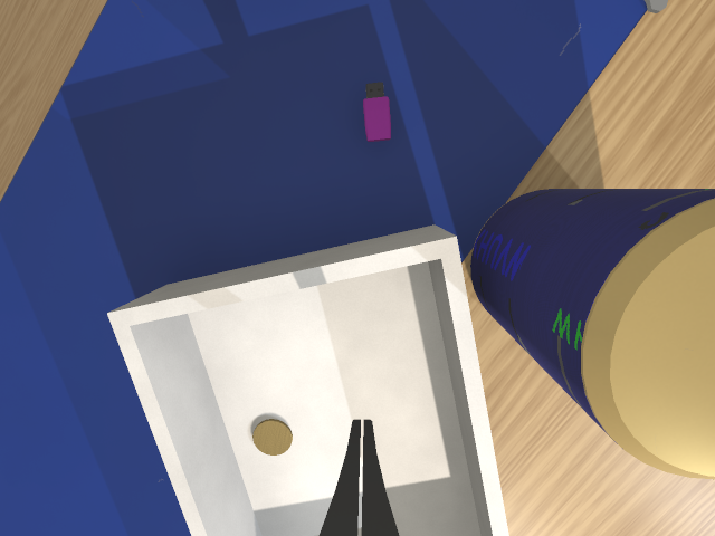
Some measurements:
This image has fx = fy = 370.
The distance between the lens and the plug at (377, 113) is 17.4 centimeters.
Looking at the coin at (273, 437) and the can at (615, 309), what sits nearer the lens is the can.
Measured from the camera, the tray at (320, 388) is 20.8 centimeters away.
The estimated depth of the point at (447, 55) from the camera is 17.5 centimeters.
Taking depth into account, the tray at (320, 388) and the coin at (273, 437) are 4.1 centimeters apart.
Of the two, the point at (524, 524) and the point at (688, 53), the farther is the point at (524, 524).
